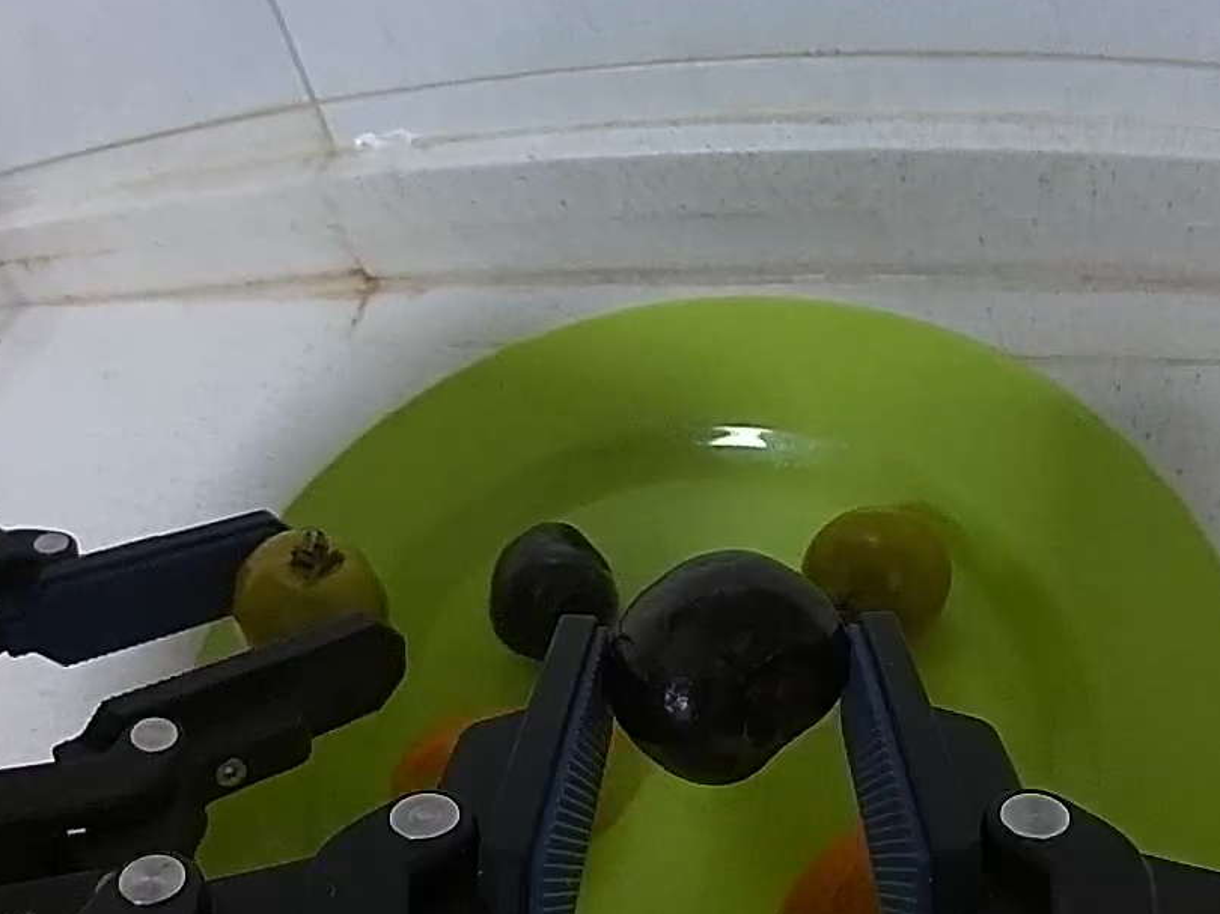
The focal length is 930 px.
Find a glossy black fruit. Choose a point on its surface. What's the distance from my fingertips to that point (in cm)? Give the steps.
Where the fingertips would meet: at (733, 647), depth ≈ 12.9 cm
Glossy black fruit: at (725, 657), depth ≈ 10.7 cm
Ahead = object depth − fingertip depth = 10.7 − 12.9 = -2.2 cm
Right of the fingertips ≈ -0.1 cm
Down from the fingertips ≈ -0.5 cm
Distance = √(ahead² + right² + down²) = √((-2.2)² + (-0.1)² + (-0.5)²) = 2.3 cm
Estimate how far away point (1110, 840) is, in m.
0.070
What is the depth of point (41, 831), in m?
0.079
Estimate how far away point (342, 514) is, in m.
0.204
